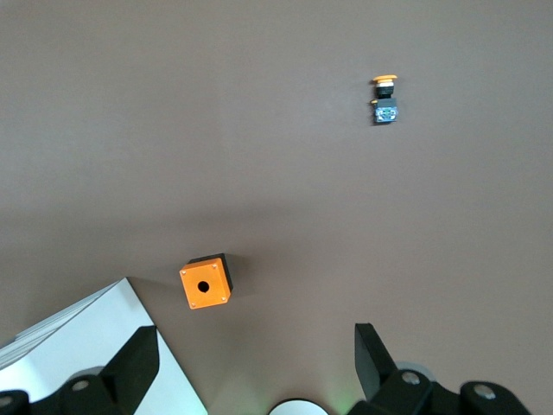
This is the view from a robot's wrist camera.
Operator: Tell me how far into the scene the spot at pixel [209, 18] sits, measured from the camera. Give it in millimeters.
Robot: Approximately 581 millimeters.
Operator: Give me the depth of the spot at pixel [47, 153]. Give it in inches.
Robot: Approximately 25.2 inches.
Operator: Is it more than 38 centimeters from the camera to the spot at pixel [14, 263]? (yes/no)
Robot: Yes.
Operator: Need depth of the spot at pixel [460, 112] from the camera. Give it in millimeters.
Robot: Approximately 585 millimeters.
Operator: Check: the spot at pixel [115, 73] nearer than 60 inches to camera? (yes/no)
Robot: Yes.
